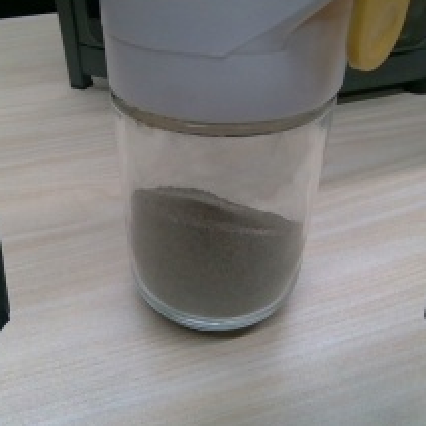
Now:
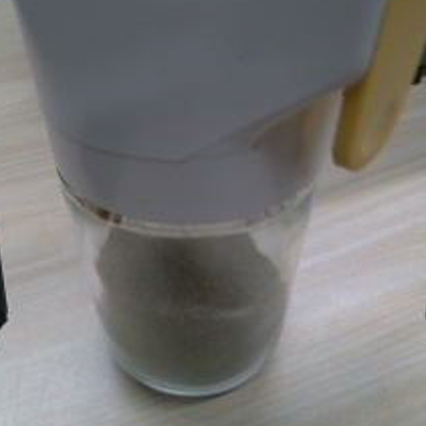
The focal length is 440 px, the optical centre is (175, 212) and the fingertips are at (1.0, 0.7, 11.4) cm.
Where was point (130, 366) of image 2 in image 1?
[157, 299]
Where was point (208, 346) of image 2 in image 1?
[234, 264]
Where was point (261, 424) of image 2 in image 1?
[277, 361]
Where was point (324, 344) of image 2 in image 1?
[337, 299]
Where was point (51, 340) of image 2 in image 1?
[82, 287]
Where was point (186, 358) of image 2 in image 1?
[212, 278]
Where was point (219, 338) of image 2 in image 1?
[243, 256]
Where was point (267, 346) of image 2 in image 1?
[285, 283]
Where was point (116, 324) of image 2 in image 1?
[148, 245]
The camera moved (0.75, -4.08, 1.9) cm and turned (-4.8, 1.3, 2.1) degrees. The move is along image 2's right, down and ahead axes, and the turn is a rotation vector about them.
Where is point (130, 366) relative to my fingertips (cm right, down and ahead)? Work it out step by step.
Match in image 1: (157, 299)
Lens distortion: small
Corrected for the turn = (157, 299) rotated by (4.8, -1.3, -2.1) degrees = (150, 262)
Disparity in y = 262 - 366 = -104 px
Pixels from centre = 262 - 212 = 50 px
Depth = (focal length · move down - pixels from centre · move ahead) / disparity = (440 · (-4.08) - 50 · 1.9) / (-104) = (-1795.2 - 95) / (-104) = -1890.2 / (-104) = 18.2 cm
Right of the camera = (x - centre x) · depth / focal length = (130 - 175) · 18.2 / 440 = -1.9 cm
Down from the camera = (y - centre y) · depth / focal length = (366 - 212) · 18.2 / 440 = 6.4 cm
From the fingertips = (right, down, depth) - fingertips = (-1.9, 6.4, 18.2) - (1.0, 0.7, 11.4) = (-2.9, 5.7, 6.8) cm
Would the fingertips close on that exact spot? no
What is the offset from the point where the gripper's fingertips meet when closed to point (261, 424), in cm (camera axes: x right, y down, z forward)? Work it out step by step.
Match in image 1: (277, 361)
Lens distortion: small
Corrected for the turn = (277, 361) rotated by (4.8, -1.3, -2.1) degrees = (269, 317)
Disparity in y = 317 - 424 = -107 px
Pixels from centre = 317 - 212 = 105 px
Depth = (focal length · move down - pixels from centre · move ahead) / disparity = (440 · (-4.08) - 105 · 1.9) / (-107) = (-1795.2 - 199.5) / (-107) = -1994.7 / (-107) = 18.6 cm
Right of the camera = (x - centre x) · depth / focal length = (261 - 175) · 18.6 / 440 = 3.6 cm
Down from the camera = (y - centre y) · depth / focal length = (424 - 212) · 18.6 / 440 = 9.0 cm
From the fingertips = (right, down, depth) - fingertips = (3.6, 9.0, 18.6) - (1.0, 0.7, 11.4) = (2.6, 8.3, 7.2) cm
Would the fingertips close on that exact spot? no
